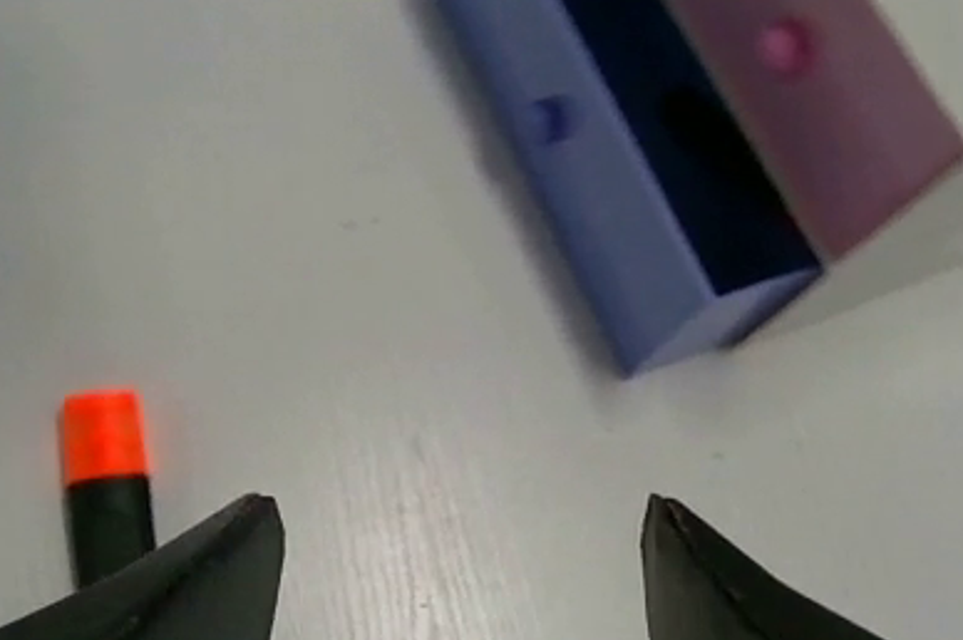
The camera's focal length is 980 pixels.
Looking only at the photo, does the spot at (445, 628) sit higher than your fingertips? no
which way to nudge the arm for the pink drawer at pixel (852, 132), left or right right
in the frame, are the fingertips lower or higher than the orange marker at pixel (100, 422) lower
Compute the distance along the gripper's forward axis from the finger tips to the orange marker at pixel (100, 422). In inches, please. 5.1 in
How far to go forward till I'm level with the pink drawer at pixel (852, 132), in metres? 0.207 m
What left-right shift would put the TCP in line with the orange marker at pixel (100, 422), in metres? 0.135 m to the left
